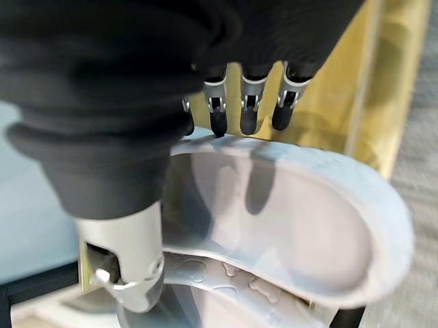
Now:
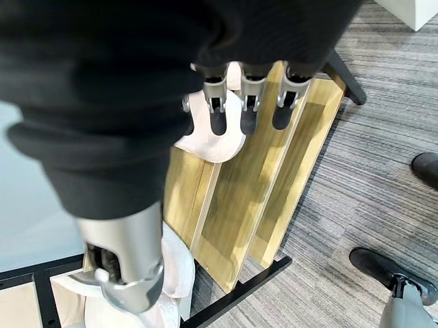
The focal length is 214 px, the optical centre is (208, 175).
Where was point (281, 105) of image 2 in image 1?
on the gripper
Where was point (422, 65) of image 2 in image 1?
out of view
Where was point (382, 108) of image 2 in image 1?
out of view
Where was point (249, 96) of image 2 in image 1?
on the gripper
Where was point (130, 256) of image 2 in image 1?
on the gripper
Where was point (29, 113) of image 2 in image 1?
on the gripper
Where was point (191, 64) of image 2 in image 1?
on the gripper
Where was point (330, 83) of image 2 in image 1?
out of view
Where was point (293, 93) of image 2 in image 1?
on the gripper
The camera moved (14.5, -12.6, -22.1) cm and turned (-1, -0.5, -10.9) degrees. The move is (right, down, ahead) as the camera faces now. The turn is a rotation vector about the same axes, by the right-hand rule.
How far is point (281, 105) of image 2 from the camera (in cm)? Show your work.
Same point in image 1: it moves with the camera, so can't triangulate
Depth ≈ 14.7 cm
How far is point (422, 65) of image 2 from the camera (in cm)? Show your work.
Same point in image 1: out of view, so can't triangulate
Depth ≈ 46.9 cm
